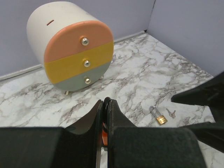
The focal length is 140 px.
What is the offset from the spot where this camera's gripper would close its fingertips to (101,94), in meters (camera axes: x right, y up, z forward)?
(-0.035, -0.014, 0.365)

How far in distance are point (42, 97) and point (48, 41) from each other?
0.235 m

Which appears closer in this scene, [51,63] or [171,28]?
[51,63]

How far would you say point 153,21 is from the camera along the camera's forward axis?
0.839m

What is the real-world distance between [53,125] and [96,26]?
0.321m

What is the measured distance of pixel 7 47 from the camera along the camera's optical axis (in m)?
0.473

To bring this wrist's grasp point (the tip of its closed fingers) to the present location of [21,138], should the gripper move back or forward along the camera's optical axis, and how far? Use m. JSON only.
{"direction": "back", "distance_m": 0.117}

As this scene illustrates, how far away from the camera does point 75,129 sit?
0.235 ft

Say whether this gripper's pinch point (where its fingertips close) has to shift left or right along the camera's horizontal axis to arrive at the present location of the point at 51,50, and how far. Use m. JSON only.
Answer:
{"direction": "left", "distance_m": 0.144}

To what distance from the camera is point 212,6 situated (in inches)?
22.86

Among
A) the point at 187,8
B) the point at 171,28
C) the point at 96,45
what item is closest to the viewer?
the point at 96,45

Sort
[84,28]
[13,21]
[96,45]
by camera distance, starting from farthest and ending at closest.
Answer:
[13,21]
[96,45]
[84,28]

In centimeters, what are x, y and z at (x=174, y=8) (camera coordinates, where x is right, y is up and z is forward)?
(31.9, 40.1, 70.4)

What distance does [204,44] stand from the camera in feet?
2.164

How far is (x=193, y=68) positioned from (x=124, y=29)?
41.5cm

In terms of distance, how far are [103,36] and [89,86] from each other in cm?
20.7

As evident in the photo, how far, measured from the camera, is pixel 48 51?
0.329 metres

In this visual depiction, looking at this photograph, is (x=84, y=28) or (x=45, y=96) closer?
(x=84, y=28)

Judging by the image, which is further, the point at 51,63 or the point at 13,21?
the point at 13,21

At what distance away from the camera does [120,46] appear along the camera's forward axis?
0.734 m

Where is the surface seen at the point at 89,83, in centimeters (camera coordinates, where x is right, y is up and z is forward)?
(-8.8, 0.9, 50.6)

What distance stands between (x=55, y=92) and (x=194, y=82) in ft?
1.925

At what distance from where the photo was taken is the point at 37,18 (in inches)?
15.11

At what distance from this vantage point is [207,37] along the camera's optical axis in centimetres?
63.6

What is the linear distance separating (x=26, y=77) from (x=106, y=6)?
45.1 cm

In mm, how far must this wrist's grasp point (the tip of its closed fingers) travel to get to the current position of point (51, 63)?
267

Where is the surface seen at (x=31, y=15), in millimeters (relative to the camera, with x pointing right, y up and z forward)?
(-244, 212, 405)
